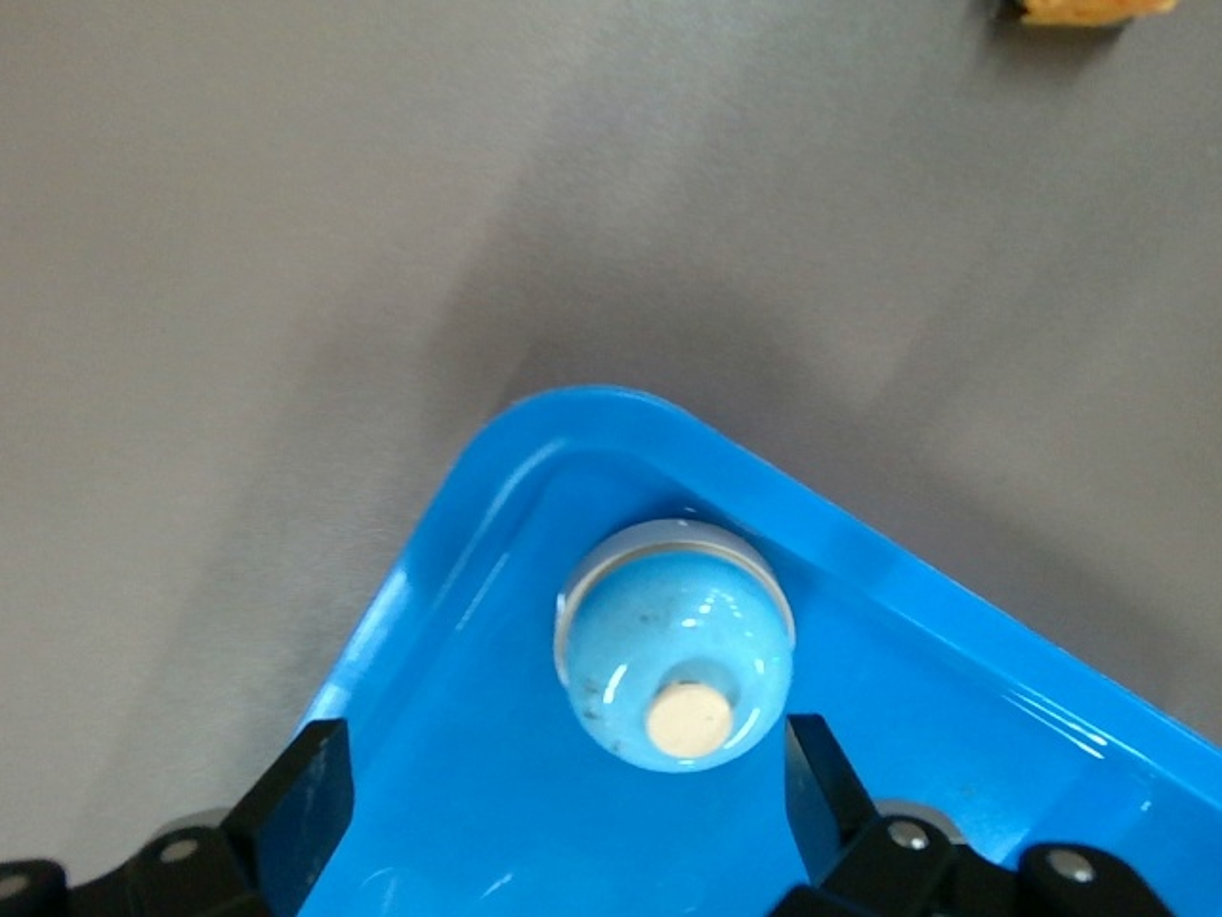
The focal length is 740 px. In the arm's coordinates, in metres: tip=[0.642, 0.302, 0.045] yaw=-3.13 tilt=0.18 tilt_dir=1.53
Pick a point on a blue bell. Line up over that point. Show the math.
Blue bell: at (678, 640)
Where the gripper would land: (571, 687)
Offset right in the image ≈ 0.026 m
Offset up in the image ≈ 0.015 m
Image right, in the arm's axes = (cos(yaw), sin(yaw)) = (cos(-3.13), sin(-3.13)) = (-1.000, -0.012)
Image up, in the arm's axes = (-sin(yaw), cos(yaw)) = (0.012, -1.000)
Move = offset right · image right + offset up · image up = 0.026 · (-1.000, -0.012) + 0.015 · (0.012, -1.000) = (-0.026, -0.015) m
Goal = tip + move = (0.642, 0.302) + (-0.026, -0.015) = (0.616, 0.287) m
Distance to move = √((-0.026)² + (-0.015)²) = 0.030 m
Already lined up (within 0.02 m)? 0.030 ≥ 0.02, so no
